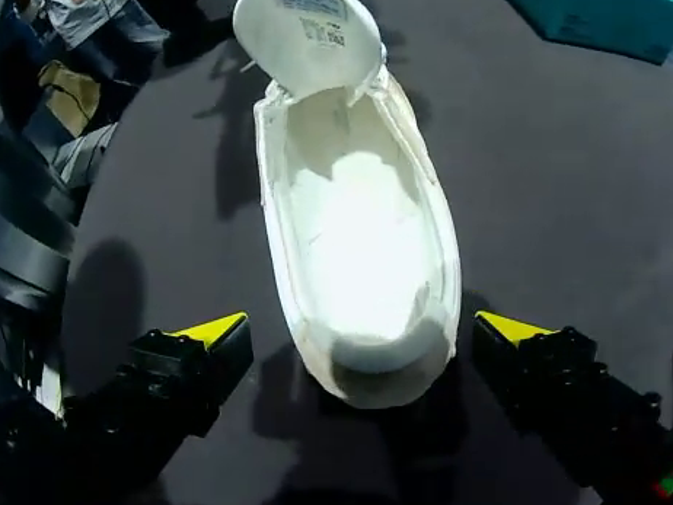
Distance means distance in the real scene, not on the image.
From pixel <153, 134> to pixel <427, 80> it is 31.9cm.
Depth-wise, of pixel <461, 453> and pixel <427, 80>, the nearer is pixel <461, 453>.
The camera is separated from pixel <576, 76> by 24.2cm.
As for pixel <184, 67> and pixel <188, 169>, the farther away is pixel <184, 67>.
